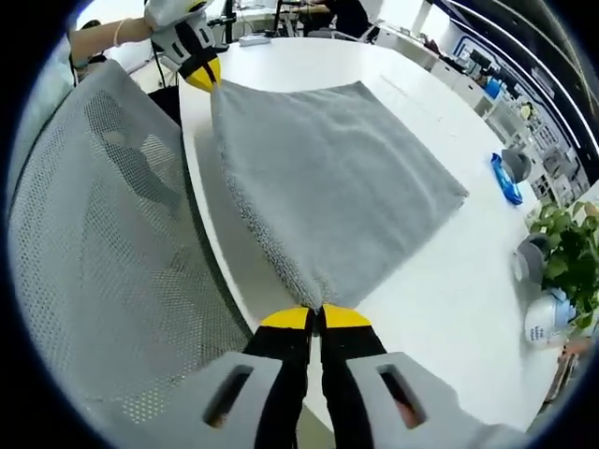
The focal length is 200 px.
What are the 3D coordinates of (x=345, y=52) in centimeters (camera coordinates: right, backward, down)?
(14.0, -55.1, -63.9)

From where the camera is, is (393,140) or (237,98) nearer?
(237,98)

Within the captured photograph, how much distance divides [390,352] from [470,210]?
0.291 meters

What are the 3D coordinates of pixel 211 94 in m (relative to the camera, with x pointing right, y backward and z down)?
(-0.135, -0.208, -0.172)

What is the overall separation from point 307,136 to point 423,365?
0.345 meters

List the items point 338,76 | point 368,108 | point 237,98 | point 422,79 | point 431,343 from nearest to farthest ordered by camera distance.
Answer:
point 431,343 → point 237,98 → point 368,108 → point 338,76 → point 422,79

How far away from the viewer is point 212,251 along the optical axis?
19.5 cm

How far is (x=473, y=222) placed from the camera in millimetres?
272

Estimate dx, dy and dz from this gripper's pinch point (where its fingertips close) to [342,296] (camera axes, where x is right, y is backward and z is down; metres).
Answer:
(0.022, -0.061, 0.022)

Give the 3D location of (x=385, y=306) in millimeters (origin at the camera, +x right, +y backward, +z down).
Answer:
(83, -191, 95)

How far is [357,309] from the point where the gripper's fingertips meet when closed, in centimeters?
7.9

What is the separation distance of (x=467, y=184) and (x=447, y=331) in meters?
0.298

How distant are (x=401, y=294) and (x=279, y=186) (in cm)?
18.9

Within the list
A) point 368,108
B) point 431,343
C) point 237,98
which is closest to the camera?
point 431,343

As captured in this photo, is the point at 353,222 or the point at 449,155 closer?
the point at 353,222

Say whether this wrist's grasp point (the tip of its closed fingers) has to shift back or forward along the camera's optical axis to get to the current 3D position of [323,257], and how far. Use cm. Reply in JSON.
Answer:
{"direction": "forward", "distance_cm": 7.3}

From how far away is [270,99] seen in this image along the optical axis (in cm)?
29.5

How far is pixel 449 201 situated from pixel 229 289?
0.340m

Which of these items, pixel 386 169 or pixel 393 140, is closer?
pixel 386 169

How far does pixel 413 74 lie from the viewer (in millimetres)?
601

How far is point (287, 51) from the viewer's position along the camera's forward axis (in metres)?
0.470

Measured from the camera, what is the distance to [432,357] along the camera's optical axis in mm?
166

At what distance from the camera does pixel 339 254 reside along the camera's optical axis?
203mm

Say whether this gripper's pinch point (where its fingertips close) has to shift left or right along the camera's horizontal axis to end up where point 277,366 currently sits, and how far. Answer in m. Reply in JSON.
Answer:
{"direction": "left", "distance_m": 0.022}

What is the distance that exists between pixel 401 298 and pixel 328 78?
486 mm

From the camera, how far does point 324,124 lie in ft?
0.937

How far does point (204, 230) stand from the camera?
204mm
